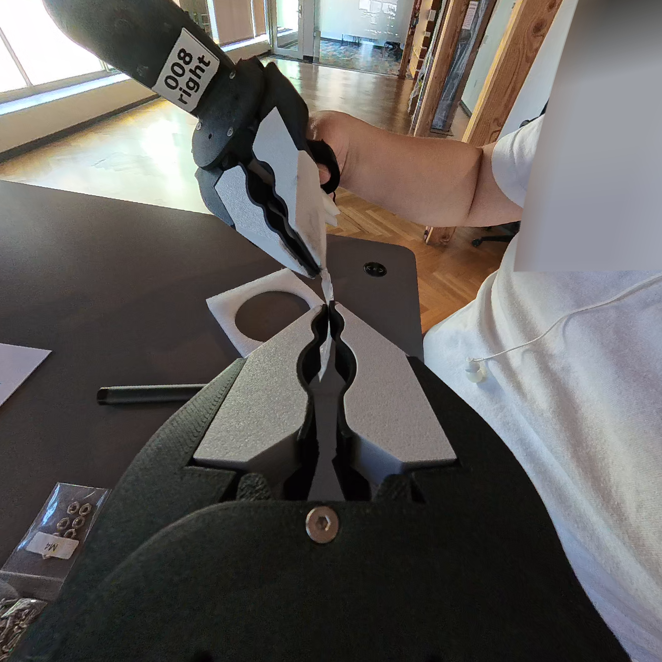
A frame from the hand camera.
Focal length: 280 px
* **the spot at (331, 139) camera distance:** 9.3 inches.
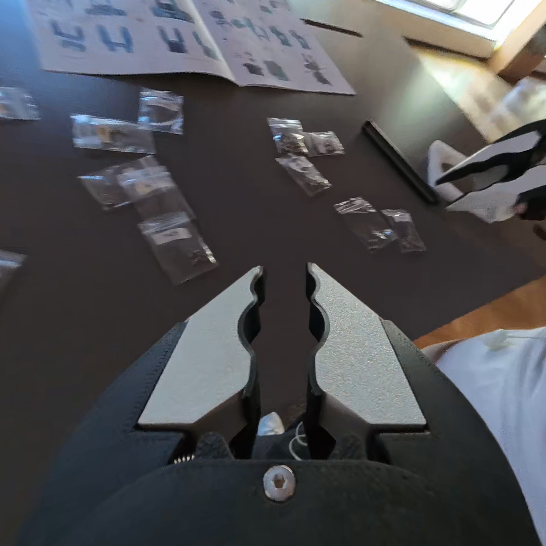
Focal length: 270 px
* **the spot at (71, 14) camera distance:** 13.5 inches.
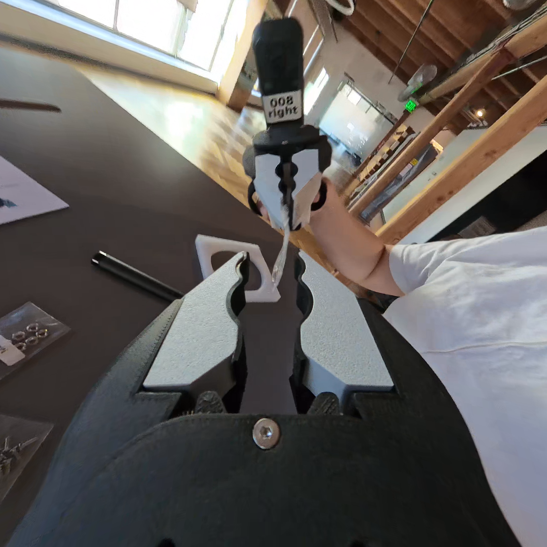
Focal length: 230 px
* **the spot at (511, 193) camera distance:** 141.1 inches.
